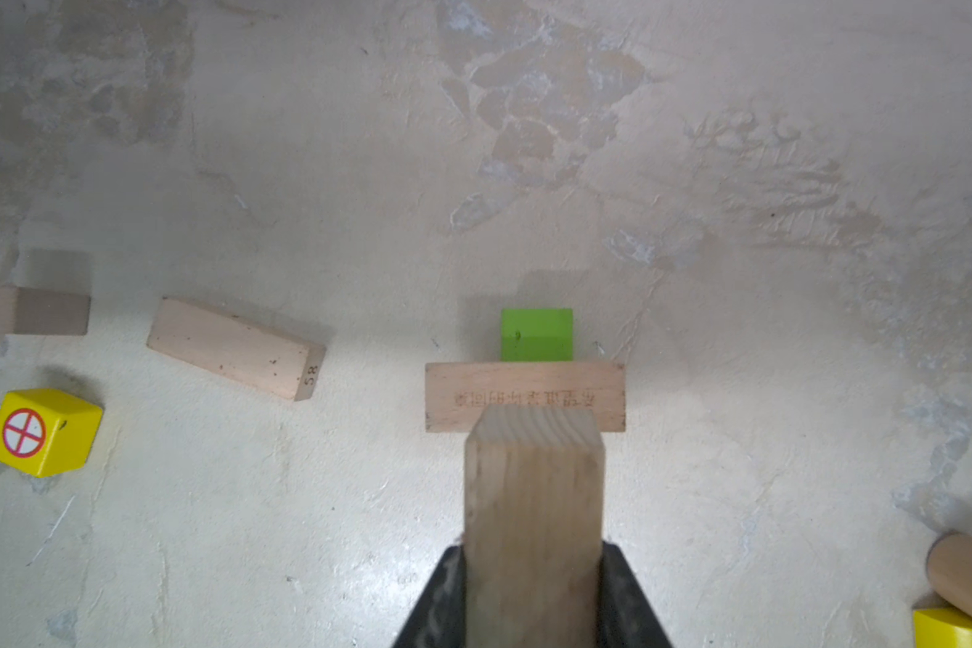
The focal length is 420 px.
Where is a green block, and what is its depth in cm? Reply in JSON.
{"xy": [535, 330], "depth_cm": 17.0}
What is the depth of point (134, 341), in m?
0.207
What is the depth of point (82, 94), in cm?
21.2
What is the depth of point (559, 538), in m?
0.085
